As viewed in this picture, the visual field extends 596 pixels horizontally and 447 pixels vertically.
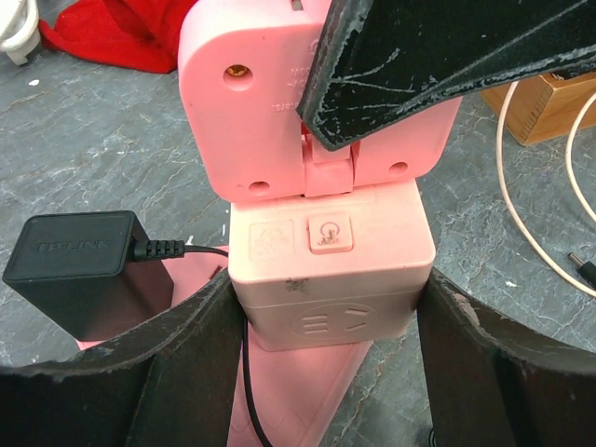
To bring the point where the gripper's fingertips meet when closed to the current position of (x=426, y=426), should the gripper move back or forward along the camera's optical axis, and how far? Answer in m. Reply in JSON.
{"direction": "forward", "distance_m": 0.029}

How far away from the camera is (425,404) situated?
18.2cm

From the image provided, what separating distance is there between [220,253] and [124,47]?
231mm

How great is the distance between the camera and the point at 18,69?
337 millimetres

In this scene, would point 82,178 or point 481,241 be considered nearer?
point 481,241

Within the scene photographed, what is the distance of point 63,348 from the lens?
21.3cm

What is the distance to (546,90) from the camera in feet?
0.737

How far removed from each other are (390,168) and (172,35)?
0.848 feet

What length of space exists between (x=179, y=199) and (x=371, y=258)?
0.580ft

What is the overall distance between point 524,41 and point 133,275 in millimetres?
126

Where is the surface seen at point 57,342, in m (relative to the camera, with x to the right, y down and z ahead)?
(-0.121, 0.060, 0.215)

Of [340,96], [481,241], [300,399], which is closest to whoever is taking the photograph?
[340,96]

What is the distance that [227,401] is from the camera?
0.116 metres

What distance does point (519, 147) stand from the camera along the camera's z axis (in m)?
0.259

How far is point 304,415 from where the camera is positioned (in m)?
0.143

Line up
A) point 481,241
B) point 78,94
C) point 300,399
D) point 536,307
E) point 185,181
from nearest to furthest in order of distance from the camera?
point 300,399 → point 536,307 → point 481,241 → point 185,181 → point 78,94

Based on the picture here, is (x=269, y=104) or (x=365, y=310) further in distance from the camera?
(x=365, y=310)

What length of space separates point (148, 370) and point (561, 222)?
0.795 feet

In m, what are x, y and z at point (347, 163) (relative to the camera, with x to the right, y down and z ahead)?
(0.013, -0.016, 0.107)

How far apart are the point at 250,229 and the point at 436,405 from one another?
0.074 metres

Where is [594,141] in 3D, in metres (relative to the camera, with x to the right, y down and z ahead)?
(0.205, -0.057, 0.258)

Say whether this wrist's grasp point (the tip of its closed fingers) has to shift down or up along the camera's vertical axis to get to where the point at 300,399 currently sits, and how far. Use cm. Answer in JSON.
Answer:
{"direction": "down", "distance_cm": 4.4}

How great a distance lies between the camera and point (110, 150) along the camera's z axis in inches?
11.16

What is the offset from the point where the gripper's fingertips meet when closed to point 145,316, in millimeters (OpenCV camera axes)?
(-68, 15, 4)

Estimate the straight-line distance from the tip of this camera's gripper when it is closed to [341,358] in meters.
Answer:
0.033

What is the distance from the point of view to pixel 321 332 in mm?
141

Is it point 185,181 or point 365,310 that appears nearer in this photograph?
point 365,310
